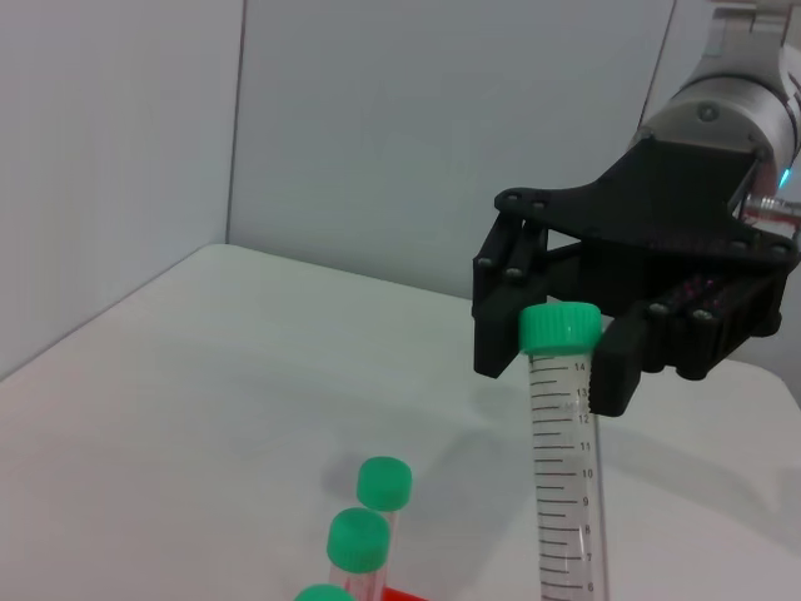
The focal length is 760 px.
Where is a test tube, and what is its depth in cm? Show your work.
Location: (359, 531)
Edge pixels: (327, 550), (387, 558)
Size in pixels = √((387 − 327)² + (558 − 550)²) = 61 px
True size ≈ 2.0 cm
Depth = focal length × true size / size in pixels = 760 × 2.0 / 61 = 24.9 cm
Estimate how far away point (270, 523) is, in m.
0.421
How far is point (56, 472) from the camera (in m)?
0.425
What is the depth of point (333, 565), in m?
0.249
